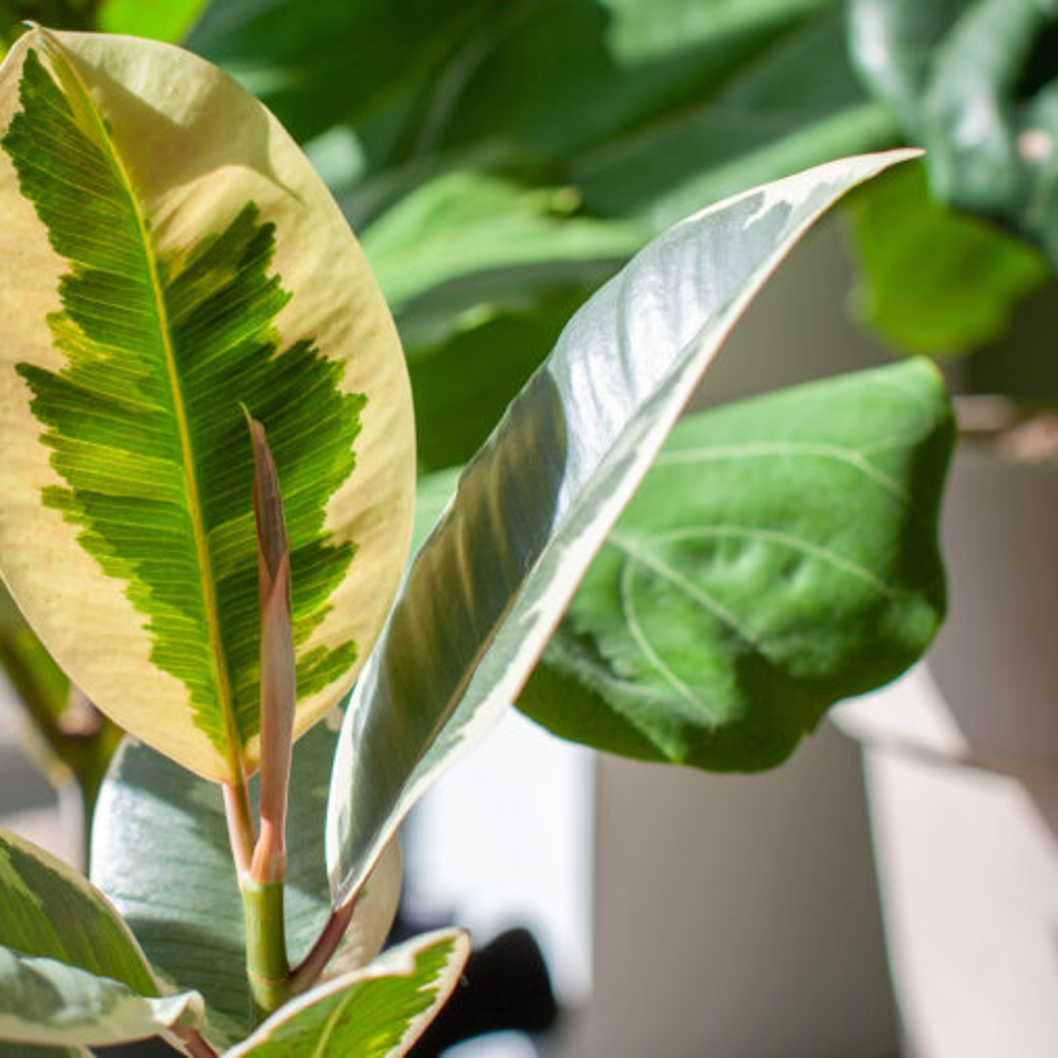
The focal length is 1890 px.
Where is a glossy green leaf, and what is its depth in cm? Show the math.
Position in the image: (552, 502)
Edges: (328, 854), (846, 159)
Span in the image = √((846 - 328)² + (854 - 159)²) = 867 px
True span ≈ 14.6 cm
Distance = focal length · true span / span in the image = 1890 · 14.6 / 867 = 31.8 cm
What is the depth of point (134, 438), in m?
0.320
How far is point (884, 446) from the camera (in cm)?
46.5
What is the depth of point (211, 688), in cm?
33.6
